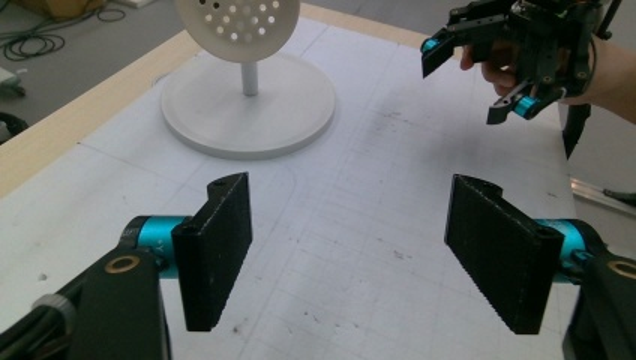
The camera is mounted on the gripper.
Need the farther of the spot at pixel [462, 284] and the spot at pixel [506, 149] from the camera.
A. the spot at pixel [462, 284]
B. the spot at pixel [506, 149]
B
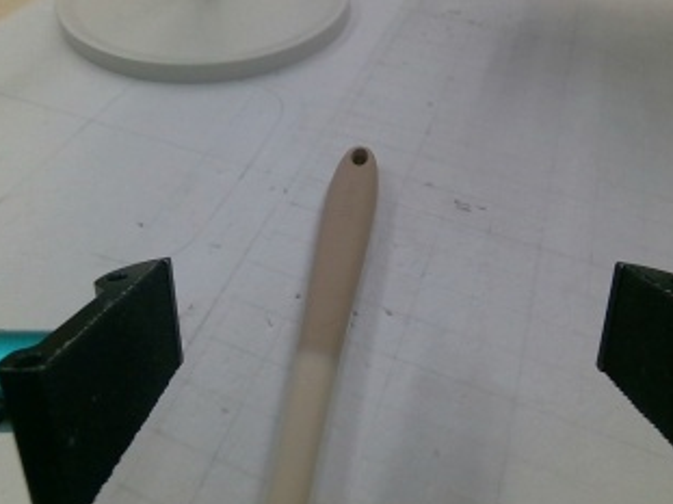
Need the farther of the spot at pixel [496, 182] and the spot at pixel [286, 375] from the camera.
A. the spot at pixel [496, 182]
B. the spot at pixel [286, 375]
A
